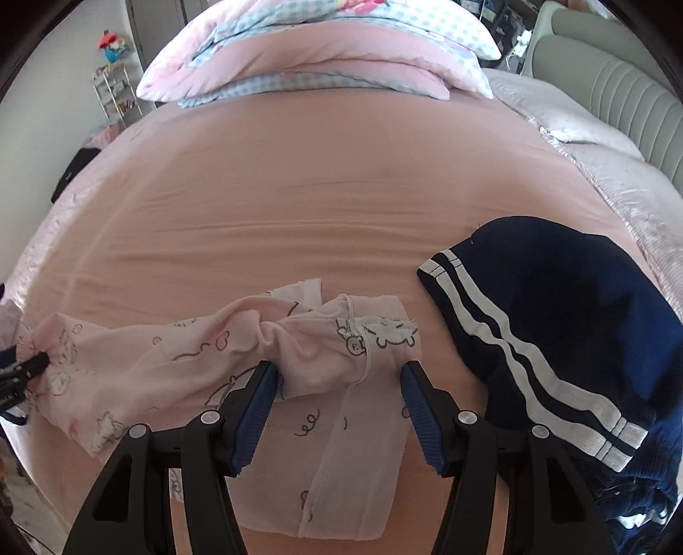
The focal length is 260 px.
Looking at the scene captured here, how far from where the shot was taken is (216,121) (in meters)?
0.429

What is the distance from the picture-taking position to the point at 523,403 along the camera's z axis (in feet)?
0.373

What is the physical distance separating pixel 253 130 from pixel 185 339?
389 millimetres

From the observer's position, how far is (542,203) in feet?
0.761

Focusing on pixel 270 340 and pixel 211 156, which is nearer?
pixel 270 340

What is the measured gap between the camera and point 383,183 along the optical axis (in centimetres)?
25.0

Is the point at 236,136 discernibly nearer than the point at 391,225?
No

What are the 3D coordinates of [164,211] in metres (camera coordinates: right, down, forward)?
(-0.221, -0.108, 0.264)

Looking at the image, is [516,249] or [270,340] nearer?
[270,340]

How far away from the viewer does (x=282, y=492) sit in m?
0.112

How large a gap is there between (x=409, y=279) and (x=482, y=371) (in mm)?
82

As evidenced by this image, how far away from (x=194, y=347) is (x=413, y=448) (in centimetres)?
13.1

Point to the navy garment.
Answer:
[576, 341]

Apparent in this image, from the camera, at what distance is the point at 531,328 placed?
0.142 metres

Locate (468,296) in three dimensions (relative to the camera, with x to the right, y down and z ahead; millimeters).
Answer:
(86, 0, 166)

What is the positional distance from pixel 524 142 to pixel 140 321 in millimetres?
606

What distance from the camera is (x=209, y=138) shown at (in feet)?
1.230

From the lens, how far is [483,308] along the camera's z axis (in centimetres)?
15.9
